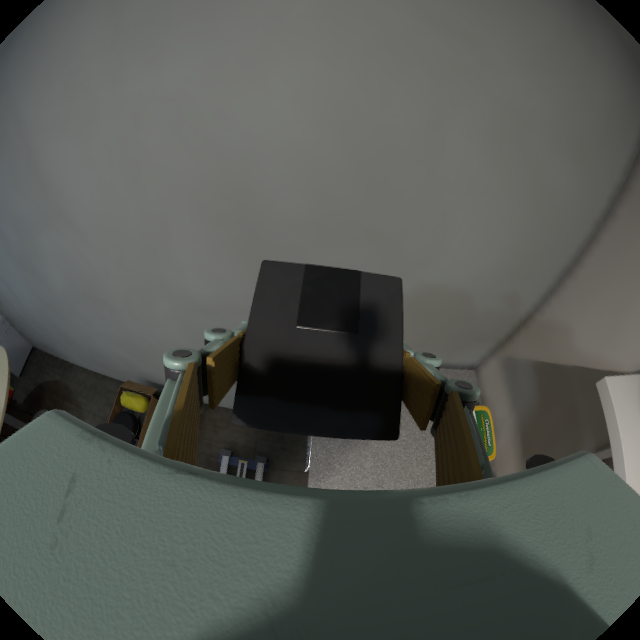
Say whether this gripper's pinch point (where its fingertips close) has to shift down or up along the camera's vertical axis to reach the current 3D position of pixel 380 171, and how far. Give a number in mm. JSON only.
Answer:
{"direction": "up", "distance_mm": 274}

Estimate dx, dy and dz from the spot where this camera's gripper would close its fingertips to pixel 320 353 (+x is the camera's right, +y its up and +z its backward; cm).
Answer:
(-0.2, 0.5, 2.8)

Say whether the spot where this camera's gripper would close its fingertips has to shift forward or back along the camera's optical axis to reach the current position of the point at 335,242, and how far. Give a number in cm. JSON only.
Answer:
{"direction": "forward", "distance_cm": 29.7}

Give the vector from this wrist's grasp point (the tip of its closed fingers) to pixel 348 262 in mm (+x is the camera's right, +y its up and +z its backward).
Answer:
(59, 151, -336)

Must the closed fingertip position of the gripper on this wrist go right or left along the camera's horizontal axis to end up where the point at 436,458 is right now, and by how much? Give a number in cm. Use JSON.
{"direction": "right", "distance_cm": 5.4}

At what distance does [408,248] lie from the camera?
0.487m

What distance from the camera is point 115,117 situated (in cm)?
25.4

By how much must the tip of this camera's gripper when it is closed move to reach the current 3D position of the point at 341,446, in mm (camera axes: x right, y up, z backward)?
(61, -344, -486)

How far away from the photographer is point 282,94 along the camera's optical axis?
27.0 cm

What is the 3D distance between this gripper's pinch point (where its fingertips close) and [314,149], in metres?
0.335

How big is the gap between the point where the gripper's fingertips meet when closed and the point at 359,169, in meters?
0.330

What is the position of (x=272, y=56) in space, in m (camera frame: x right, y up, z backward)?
(-0.068, 0.375, -0.218)

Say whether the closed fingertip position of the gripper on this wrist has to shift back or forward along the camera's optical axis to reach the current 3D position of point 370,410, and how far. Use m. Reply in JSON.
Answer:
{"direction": "back", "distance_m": 0.040}

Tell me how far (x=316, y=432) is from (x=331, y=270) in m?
0.117

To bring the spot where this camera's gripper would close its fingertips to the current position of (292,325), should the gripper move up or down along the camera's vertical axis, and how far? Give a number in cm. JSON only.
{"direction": "up", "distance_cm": 2.4}

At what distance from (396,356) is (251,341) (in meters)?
0.101

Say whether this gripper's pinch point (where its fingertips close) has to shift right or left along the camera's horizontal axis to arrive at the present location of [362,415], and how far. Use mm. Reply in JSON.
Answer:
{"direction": "right", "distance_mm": 26}

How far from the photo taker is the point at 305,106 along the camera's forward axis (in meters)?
0.286

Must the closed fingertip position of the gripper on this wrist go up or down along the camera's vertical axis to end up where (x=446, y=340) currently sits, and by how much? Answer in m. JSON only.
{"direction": "down", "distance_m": 0.038}

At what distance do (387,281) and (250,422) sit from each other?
0.143 metres
